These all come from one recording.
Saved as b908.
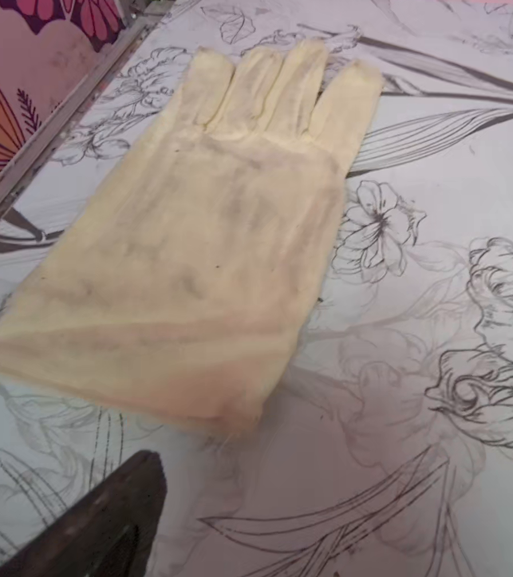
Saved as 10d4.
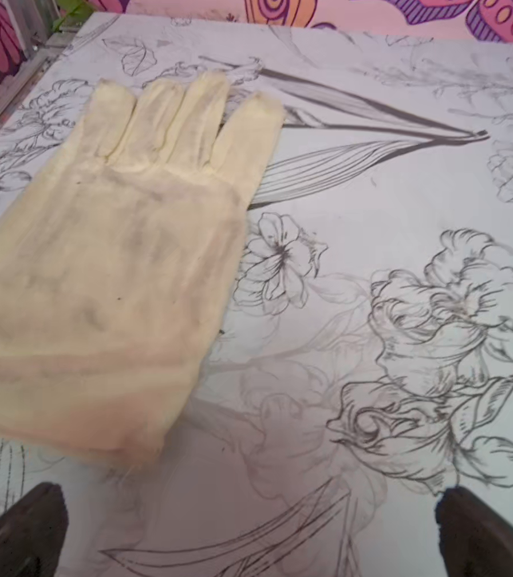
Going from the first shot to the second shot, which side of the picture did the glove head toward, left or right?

left

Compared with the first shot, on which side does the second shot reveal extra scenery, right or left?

right

